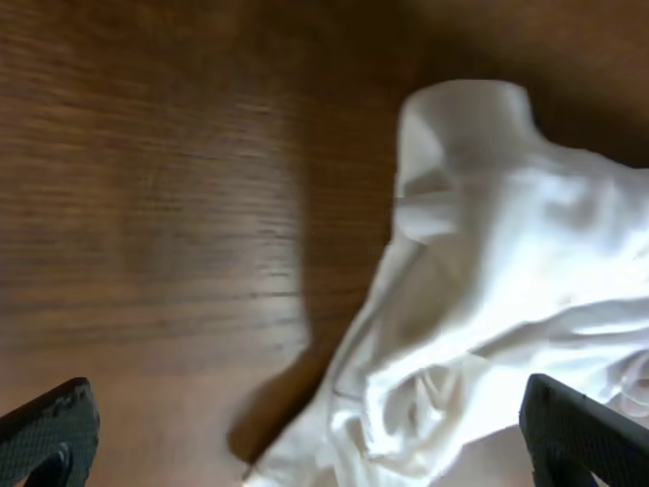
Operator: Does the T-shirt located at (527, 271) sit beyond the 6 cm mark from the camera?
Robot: yes
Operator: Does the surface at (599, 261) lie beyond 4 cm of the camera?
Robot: yes
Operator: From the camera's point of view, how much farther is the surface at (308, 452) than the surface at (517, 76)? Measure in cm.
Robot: about 3.4 cm
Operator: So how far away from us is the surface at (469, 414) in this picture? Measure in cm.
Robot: about 14.4 cm
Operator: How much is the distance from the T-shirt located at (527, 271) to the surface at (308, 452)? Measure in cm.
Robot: about 10.9 cm
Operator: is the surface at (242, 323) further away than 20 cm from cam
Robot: no
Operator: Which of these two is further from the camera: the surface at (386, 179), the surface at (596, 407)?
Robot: the surface at (386, 179)
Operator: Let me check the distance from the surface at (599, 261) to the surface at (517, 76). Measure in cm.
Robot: about 5.8 cm
